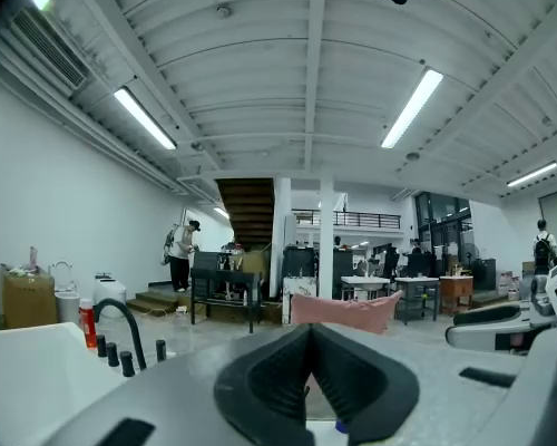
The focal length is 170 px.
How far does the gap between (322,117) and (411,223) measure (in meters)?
4.644

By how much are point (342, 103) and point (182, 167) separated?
319.0cm

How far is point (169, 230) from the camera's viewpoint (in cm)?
400.2

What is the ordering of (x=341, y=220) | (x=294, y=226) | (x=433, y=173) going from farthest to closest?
(x=341, y=220) → (x=294, y=226) → (x=433, y=173)

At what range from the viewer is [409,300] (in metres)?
2.119

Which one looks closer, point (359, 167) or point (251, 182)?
point (359, 167)

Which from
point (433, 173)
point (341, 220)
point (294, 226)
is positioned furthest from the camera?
point (341, 220)

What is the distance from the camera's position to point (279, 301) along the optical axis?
9.143 feet

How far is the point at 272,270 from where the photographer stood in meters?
2.917

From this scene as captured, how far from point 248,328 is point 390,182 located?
11.876ft

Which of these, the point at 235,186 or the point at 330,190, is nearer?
the point at 330,190

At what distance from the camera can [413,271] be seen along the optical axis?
2514 mm

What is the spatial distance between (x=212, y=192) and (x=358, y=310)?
457.0 cm

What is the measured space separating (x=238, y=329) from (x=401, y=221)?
558.5 cm

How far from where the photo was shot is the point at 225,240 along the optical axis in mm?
6032

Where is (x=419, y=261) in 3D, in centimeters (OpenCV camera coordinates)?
(276.4, 72.3, 255.8)

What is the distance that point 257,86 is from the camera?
1.685 m

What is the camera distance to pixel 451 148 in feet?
5.858

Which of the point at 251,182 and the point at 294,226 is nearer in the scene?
the point at 251,182

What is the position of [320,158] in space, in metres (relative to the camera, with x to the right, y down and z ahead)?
(0.741, -1.196, 2.960)

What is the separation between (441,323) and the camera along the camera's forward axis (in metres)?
1.660

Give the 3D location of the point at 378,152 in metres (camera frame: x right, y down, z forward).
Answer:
(1.640, -1.247, 2.453)

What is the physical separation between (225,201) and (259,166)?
4.456ft
